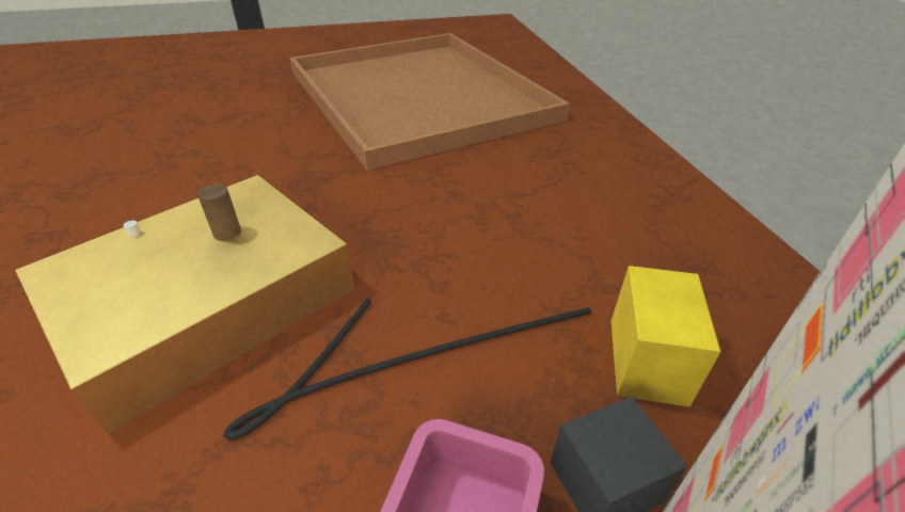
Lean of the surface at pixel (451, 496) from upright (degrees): 90
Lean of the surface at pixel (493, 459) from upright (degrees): 0
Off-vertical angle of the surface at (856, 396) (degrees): 0
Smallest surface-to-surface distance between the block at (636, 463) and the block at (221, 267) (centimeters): 16.1
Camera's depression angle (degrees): 40
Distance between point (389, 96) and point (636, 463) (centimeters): 46.2
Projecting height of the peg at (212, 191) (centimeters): 3.0
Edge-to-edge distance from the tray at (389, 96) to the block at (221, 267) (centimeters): 9.6
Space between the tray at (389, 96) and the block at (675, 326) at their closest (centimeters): 23.7
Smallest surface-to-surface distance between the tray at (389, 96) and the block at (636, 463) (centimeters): 29.3
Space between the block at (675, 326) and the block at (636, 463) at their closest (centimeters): 2.3
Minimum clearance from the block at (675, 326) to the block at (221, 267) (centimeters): 16.3
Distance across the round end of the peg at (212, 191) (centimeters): 1.6
